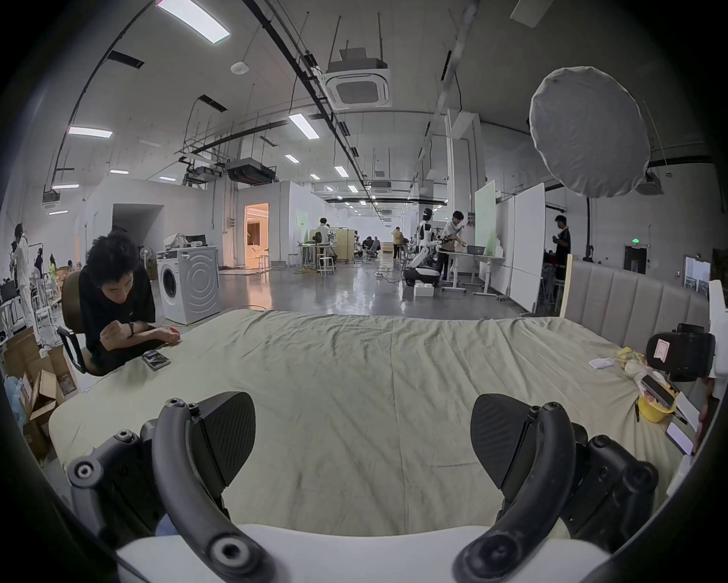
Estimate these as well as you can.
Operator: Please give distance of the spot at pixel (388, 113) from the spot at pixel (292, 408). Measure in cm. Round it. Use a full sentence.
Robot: The spot at pixel (388, 113) and the spot at pixel (292, 408) are 724 cm apart.
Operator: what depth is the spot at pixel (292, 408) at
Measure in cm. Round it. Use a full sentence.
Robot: The estimated depth of the spot at pixel (292, 408) from the camera is 42 cm.
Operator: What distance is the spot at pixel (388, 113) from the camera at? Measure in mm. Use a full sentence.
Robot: In camera coordinates, the spot at pixel (388, 113) has a depth of 4949 mm.
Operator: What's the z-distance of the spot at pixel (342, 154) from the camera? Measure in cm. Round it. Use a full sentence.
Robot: From the lens, the spot at pixel (342, 154) is about 631 cm away.
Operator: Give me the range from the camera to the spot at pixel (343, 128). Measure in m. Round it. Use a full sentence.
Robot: The spot at pixel (343, 128) lies at roughly 5.66 m from the camera.
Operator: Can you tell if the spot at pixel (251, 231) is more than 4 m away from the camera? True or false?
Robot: True.
